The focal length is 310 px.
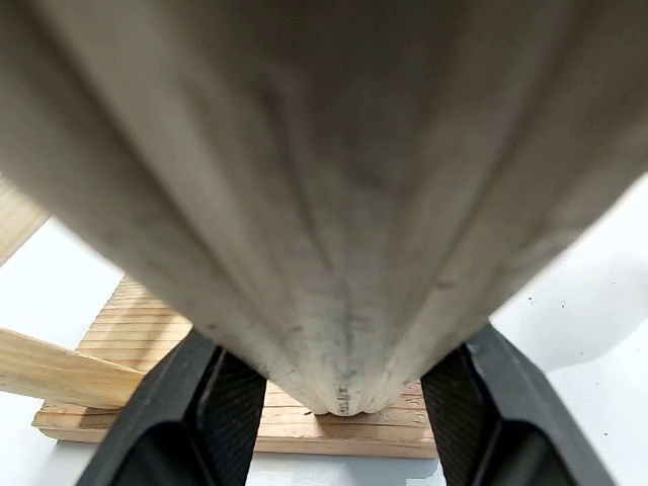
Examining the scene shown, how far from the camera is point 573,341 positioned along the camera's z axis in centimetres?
20.2

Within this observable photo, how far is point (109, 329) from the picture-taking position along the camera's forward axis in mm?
213

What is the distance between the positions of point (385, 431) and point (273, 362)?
0.099m

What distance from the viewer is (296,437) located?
6.00 inches

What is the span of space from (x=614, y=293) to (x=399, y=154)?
27.2cm

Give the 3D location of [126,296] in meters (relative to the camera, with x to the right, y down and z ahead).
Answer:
(-0.158, 0.026, 0.235)

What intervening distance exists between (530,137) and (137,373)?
19.9cm

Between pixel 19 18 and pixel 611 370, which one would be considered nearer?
pixel 19 18

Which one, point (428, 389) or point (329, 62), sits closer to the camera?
point (329, 62)

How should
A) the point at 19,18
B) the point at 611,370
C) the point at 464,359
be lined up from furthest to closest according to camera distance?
the point at 611,370 → the point at 464,359 → the point at 19,18

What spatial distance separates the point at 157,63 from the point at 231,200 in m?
0.015

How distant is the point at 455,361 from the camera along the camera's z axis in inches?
2.56

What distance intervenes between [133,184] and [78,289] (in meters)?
0.336

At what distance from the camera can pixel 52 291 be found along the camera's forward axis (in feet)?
0.956

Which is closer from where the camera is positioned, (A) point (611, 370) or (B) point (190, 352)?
(B) point (190, 352)

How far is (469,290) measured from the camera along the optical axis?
0.167 ft

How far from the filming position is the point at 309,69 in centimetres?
2.9

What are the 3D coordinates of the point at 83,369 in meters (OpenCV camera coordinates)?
(-0.115, 0.049, 0.141)

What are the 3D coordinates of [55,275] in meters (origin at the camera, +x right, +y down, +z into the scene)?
(-0.277, 0.013, 0.305)

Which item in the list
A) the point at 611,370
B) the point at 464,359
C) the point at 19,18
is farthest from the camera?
the point at 611,370

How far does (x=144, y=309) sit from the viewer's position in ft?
0.719

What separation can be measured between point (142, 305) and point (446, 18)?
25.2 centimetres

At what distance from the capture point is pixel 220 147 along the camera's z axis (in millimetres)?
33
